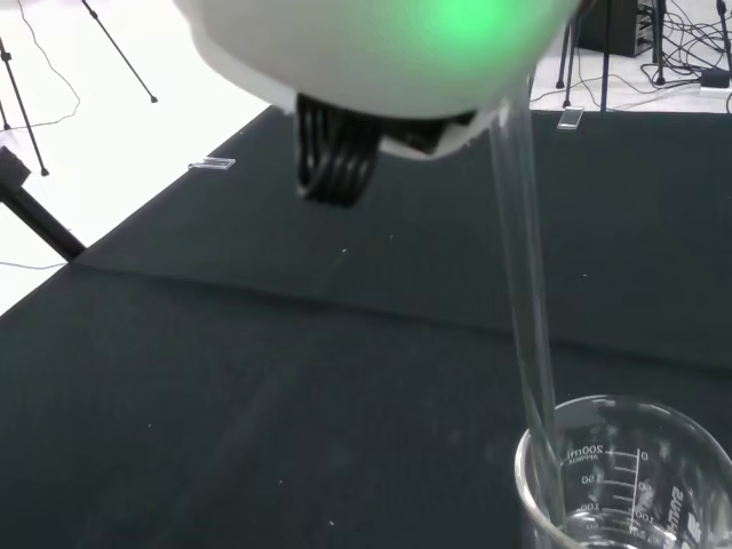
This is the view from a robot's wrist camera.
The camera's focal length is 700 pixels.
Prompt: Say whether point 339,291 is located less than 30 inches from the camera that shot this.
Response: Yes.

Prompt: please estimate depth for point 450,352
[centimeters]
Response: 42.7 centimeters.

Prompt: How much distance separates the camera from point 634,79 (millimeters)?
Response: 2607 millimeters.

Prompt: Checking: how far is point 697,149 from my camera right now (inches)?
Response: 23.2 inches.

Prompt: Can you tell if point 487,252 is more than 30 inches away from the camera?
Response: No.

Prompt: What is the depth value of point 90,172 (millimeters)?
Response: 2625 millimeters.

